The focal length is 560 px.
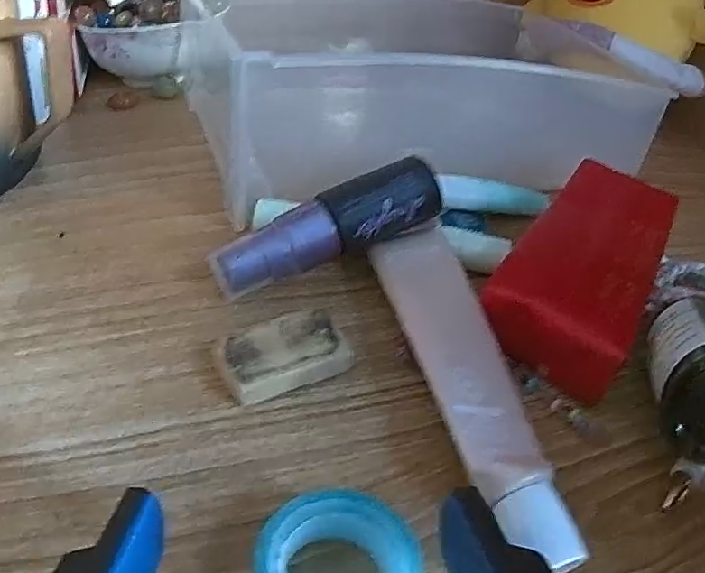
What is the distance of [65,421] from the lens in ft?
0.49

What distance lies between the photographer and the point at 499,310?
18.9 cm

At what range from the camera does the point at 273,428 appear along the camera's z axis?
0.16m

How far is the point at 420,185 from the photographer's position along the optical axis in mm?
203

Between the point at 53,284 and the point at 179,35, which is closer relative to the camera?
the point at 53,284

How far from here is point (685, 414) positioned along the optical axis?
143 mm

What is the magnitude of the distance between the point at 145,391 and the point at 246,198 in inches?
3.82

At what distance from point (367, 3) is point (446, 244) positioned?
0.713 ft

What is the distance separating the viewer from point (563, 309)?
17.9 centimetres

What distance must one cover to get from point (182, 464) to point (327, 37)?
0.977 ft

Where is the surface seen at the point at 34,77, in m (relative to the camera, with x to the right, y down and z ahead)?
(-0.150, -0.107, 0.225)

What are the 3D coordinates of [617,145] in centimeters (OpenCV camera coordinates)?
(15.5, -8.6, 29.2)

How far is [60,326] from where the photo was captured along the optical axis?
0.18 m

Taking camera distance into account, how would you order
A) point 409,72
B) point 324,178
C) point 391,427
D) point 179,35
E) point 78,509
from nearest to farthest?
point 78,509, point 391,427, point 409,72, point 324,178, point 179,35

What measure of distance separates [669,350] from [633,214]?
9.0 centimetres

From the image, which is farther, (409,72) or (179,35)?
(179,35)

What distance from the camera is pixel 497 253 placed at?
0.23 meters

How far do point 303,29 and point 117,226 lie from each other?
0.19 m

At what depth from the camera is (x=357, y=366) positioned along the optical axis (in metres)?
0.18

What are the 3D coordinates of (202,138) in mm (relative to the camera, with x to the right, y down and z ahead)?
(-83, -86, 301)

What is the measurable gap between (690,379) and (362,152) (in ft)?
0.52

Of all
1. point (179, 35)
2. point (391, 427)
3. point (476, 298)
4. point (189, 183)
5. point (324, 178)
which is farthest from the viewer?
point (179, 35)

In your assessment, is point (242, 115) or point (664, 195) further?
point (664, 195)
